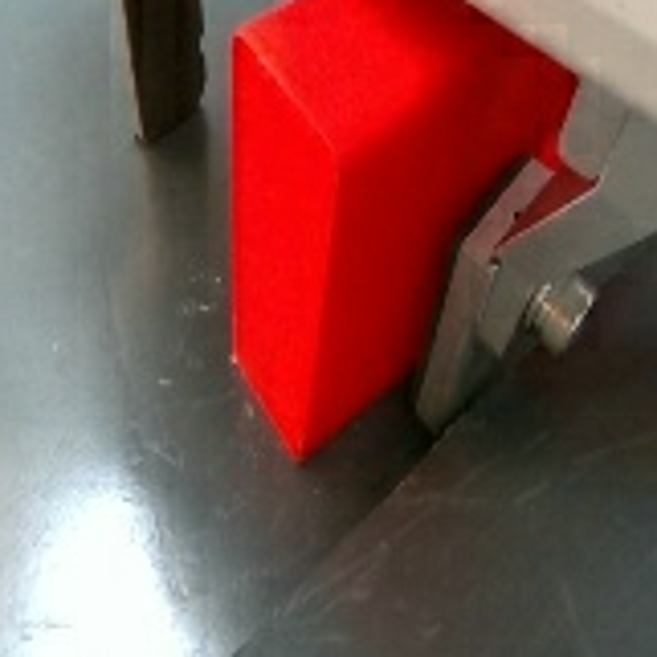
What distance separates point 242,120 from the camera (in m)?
0.10

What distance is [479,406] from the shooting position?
0.13 meters

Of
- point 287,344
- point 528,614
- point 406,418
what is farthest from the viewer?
point 406,418

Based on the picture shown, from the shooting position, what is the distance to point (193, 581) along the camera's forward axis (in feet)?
0.38

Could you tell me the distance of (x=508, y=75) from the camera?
101 mm

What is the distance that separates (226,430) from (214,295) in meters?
0.03

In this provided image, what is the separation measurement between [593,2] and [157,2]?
0.12 m

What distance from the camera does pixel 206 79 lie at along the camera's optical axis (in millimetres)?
178

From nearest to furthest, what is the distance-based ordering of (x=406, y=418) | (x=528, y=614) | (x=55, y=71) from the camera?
(x=528, y=614) → (x=406, y=418) → (x=55, y=71)

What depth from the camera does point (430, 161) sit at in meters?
0.10

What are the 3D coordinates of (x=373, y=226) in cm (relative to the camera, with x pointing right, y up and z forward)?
(0.7, 1.2, 9.8)

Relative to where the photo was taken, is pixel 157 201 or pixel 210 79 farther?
pixel 210 79

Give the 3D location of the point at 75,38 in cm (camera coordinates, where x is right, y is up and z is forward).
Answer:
(-7.4, 6.4, 18.0)

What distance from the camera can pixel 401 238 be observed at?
10.7cm

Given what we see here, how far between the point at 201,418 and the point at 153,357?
0.053ft

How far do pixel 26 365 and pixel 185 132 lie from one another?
0.210 ft

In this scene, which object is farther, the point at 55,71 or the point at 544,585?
the point at 55,71

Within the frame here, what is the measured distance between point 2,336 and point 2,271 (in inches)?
0.56

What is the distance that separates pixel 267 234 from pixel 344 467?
0.04 m

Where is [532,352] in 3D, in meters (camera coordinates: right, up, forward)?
(0.041, -0.004, 0.135)

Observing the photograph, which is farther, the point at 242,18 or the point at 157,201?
the point at 242,18

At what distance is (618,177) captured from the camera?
0.300 feet

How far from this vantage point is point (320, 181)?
8.9cm
